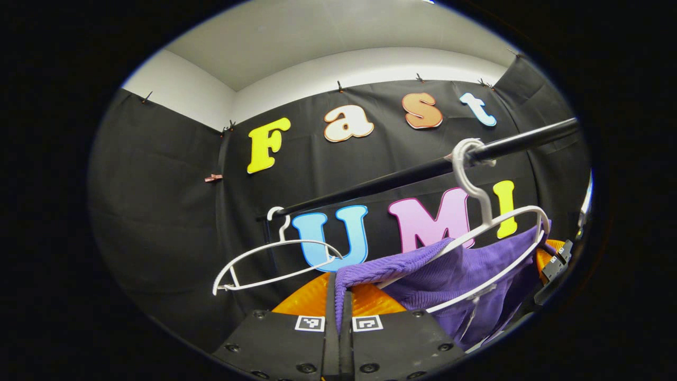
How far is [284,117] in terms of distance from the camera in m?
0.838

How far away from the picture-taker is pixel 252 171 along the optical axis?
0.821m

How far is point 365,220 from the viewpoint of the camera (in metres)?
0.654

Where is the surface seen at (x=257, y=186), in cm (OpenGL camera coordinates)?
(-42.0, 3.9, -80.1)

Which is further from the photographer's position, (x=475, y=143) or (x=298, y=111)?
(x=298, y=111)

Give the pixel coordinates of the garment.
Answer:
(460, 275)

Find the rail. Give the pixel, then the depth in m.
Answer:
(423, 170), 0.156 m

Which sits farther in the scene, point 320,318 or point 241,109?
point 241,109

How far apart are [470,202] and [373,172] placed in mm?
461

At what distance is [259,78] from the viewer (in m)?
1.436

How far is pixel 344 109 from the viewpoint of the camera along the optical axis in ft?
2.518

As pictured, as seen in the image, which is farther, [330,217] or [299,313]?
[330,217]

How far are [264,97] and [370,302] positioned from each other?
187.4 cm

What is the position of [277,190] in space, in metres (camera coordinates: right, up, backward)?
(-0.290, 0.010, -0.770)

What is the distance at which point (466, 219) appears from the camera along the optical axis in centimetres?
55.5

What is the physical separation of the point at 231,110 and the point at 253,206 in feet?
5.129

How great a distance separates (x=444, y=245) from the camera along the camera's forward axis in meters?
0.138

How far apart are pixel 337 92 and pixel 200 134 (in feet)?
2.961

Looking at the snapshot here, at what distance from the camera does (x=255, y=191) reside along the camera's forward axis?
798 mm
